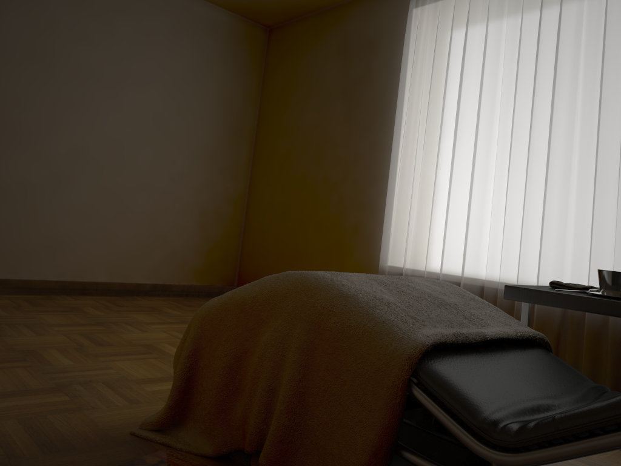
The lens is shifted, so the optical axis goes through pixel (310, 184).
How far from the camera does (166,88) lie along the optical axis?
169 inches

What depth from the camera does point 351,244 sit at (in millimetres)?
3789

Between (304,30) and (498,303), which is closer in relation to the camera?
(498,303)

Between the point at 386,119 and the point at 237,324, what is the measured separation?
8.44ft

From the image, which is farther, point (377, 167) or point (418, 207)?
point (377, 167)

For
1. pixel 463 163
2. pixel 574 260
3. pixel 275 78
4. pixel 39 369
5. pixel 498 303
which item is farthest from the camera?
pixel 275 78

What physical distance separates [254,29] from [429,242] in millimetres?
2726

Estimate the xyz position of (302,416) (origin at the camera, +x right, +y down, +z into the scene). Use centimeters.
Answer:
(-2, 50, 115)

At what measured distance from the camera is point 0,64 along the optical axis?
3.51 m

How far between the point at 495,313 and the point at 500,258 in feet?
5.05

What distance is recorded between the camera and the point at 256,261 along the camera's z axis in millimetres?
4578

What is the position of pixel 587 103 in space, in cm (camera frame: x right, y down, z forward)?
(137, -40, 264)

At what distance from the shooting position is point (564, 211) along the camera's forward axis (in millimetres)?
2639

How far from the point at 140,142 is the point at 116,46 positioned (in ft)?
2.41

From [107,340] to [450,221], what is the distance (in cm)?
193

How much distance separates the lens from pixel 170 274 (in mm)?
4319

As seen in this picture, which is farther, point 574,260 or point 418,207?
point 418,207

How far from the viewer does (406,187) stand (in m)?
3.41

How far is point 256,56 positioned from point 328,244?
77.5 inches

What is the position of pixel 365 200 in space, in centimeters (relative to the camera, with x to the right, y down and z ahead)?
(39, 11, 375)

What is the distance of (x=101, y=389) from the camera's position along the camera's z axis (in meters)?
1.83

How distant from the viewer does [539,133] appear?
2.81 meters

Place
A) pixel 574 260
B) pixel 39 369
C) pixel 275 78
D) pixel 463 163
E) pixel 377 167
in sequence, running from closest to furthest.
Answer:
pixel 39 369, pixel 574 260, pixel 463 163, pixel 377 167, pixel 275 78
